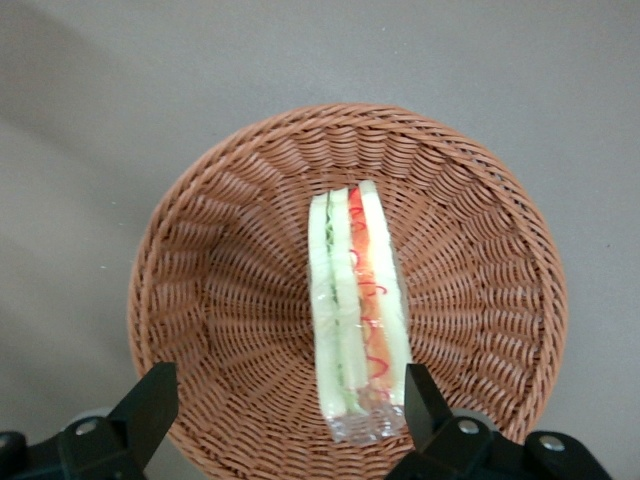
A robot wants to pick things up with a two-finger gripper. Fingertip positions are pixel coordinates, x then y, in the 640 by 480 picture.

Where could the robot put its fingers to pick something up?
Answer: [[279, 356], [441, 322]]

